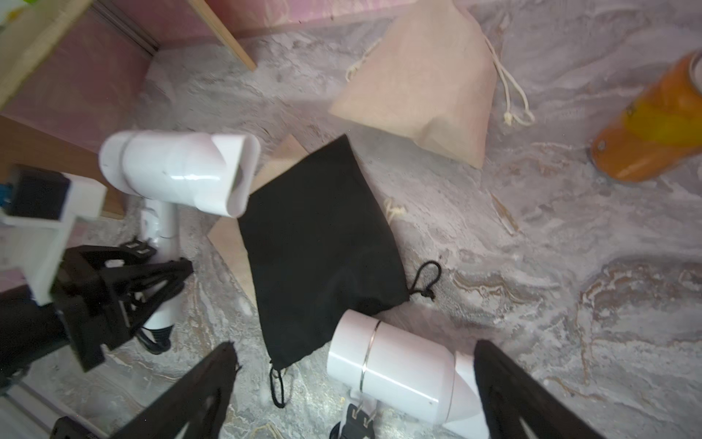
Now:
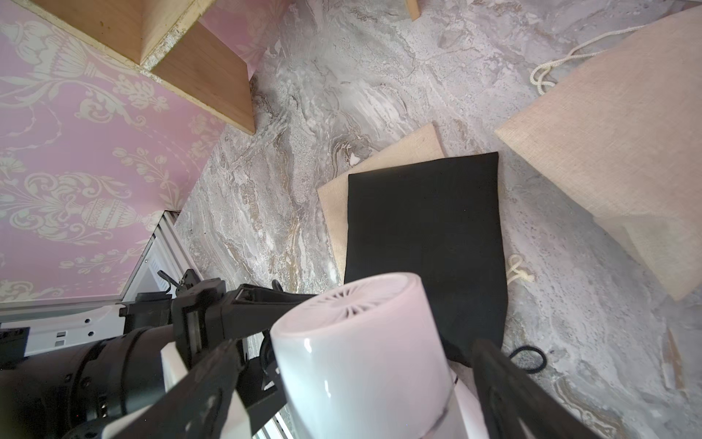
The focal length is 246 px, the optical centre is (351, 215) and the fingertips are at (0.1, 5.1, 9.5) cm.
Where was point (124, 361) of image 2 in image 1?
out of view
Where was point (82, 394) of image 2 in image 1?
out of view
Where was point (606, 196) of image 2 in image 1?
[408, 120]
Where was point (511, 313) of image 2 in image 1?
[402, 245]
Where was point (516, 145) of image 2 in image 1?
[345, 113]
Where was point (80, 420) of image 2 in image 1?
out of view
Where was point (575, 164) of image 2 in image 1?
[384, 110]
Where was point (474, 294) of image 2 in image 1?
[370, 246]
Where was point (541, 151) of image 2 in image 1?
[361, 111]
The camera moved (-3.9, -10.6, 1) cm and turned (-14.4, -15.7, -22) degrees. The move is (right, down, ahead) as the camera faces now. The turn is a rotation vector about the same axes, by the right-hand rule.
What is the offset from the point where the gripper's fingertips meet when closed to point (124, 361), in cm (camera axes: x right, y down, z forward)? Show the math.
In image 1: out of view, so can't triangulate
Estimated depth ≈ 15.5 cm
Right of the camera ≈ -14.3 cm
Down from the camera ≈ 8.6 cm
From the fingertips = (right, down, depth) - fingertips = (-14.3, 8.6, 15.5) - (0.1, 5.1, 9.5) = (-14.4, 3.5, 6.0) cm
Would the fingertips close on that exact spot? no
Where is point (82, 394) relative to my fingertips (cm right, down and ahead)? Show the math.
In image 1: out of view, so can't triangulate
Estimated depth ≈ 14.5 cm
Right of the camera ≈ -15.9 cm
Down from the camera ≈ 9.8 cm
From the fingertips = (right, down, depth) - fingertips = (-15.9, 9.8, 14.5) - (0.1, 5.1, 9.5) = (-16.0, 4.7, 5.0) cm
Would the fingertips close on that exact spot? no
